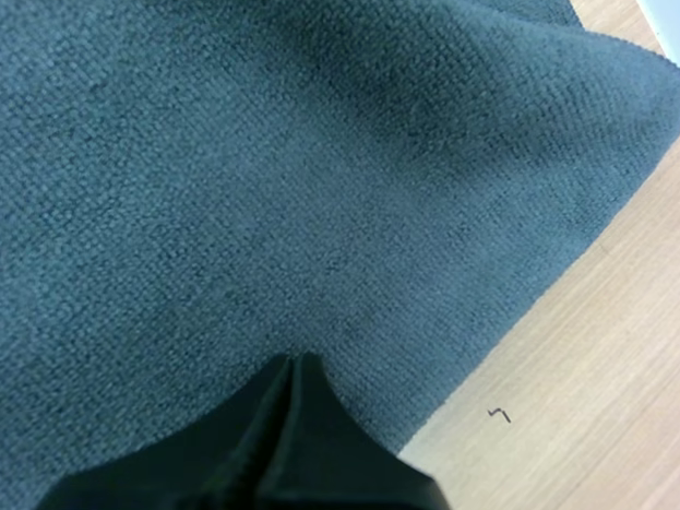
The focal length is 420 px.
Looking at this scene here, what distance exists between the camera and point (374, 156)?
0.122 m

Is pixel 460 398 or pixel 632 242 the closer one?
pixel 460 398

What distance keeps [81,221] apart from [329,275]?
63mm

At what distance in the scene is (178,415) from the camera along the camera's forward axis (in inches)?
4.17

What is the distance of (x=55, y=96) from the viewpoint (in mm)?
101

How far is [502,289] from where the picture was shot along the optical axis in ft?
0.425

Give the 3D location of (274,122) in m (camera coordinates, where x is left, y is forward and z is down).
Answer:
(0.018, 0.115, -0.036)

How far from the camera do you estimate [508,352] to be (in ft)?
0.462

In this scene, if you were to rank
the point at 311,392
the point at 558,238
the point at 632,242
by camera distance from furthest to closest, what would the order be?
the point at 632,242 → the point at 558,238 → the point at 311,392

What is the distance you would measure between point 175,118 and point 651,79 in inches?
5.64

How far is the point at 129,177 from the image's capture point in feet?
0.345

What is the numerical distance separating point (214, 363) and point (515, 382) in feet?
0.323

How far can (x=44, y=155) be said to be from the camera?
0.329 ft

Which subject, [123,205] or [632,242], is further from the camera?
[632,242]

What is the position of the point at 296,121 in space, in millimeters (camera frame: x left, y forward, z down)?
(12, 116, -37)

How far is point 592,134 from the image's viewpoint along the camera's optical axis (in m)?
0.130

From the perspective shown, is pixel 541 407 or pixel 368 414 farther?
pixel 541 407

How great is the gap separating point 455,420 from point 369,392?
3.7 cm

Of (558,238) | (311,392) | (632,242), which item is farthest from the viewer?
(632,242)

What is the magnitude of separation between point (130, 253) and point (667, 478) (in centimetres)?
20.1

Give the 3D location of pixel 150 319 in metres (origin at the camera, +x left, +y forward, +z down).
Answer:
(0.047, 0.105, 0.016)

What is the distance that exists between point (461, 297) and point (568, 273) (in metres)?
0.050

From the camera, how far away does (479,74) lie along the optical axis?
0.117 m
